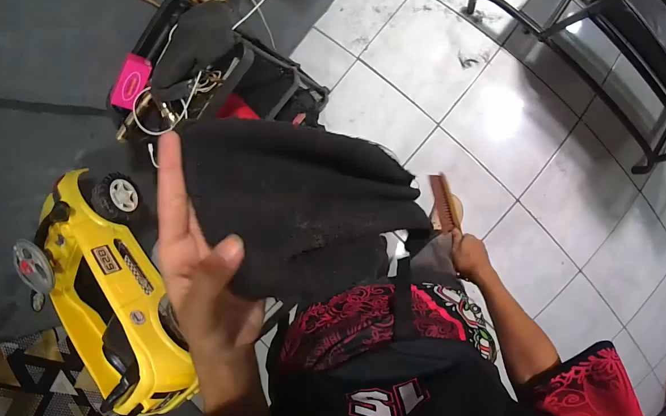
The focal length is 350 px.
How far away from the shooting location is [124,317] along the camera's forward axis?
622 millimetres

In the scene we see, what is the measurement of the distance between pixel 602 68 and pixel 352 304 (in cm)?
124.8

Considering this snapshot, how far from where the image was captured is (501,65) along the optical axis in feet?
3.517

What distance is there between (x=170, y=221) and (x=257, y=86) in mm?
888

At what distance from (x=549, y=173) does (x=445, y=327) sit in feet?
3.092

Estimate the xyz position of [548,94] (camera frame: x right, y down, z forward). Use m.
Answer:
(0.778, -0.383, 1.025)

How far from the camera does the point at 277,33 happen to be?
1094 mm

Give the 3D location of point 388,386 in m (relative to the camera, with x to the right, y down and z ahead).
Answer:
(0.061, 0.191, 0.334)

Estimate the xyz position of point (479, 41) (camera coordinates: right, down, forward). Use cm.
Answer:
(53.9, -58.6, 107.3)

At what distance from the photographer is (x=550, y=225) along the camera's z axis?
3.501ft

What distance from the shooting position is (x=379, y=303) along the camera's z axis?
1.554 feet

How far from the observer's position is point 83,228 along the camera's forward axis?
0.684m

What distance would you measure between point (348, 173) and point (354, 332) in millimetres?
198

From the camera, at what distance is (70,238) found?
0.713 meters

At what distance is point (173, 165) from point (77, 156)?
2.950 feet

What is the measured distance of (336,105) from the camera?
125.1 cm

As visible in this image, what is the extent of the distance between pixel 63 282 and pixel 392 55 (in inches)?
53.68

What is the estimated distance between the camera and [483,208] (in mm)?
1145
